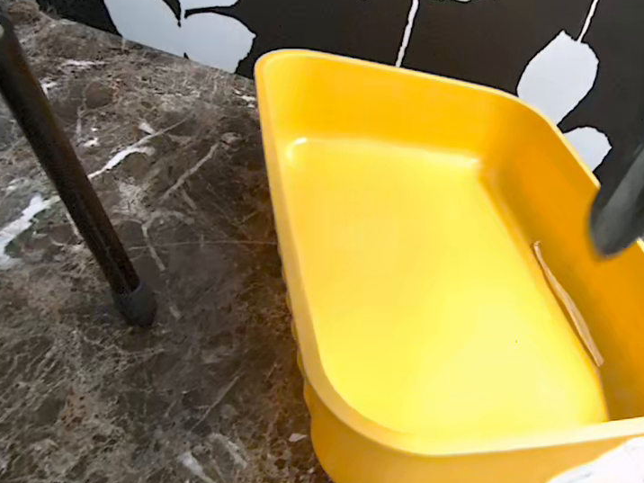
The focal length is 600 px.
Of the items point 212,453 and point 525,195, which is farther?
point 525,195

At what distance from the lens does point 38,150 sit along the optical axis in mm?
296

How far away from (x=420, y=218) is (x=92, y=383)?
25.5 centimetres

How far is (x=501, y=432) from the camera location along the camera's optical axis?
338 millimetres

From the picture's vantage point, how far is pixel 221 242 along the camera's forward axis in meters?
0.44

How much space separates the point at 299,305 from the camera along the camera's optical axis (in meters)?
0.29

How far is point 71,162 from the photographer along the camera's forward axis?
1.002ft

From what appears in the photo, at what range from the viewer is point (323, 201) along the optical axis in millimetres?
489

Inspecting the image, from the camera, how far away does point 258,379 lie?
1.165 ft

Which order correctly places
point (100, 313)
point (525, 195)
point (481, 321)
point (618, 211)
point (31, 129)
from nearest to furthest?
point (618, 211) < point (31, 129) < point (100, 313) < point (481, 321) < point (525, 195)

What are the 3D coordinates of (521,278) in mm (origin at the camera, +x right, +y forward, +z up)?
(154, 457, -26)

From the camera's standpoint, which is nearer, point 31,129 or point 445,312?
point 31,129

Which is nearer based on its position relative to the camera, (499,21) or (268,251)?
(268,251)

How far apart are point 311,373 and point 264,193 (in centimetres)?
24.3

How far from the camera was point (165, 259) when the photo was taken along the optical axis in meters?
0.42

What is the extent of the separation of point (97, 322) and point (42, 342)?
0.083 feet

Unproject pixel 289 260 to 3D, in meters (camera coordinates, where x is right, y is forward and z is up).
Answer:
(-0.013, 0.318, -0.010)

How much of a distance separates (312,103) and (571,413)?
31.3cm

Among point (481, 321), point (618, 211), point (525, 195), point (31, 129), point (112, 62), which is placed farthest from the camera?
point (112, 62)

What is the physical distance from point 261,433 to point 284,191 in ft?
0.41

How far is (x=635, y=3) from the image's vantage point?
56.9 centimetres

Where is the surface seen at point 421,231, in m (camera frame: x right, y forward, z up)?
(0.078, 0.481, 0.008)

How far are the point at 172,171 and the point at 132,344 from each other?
0.16 meters
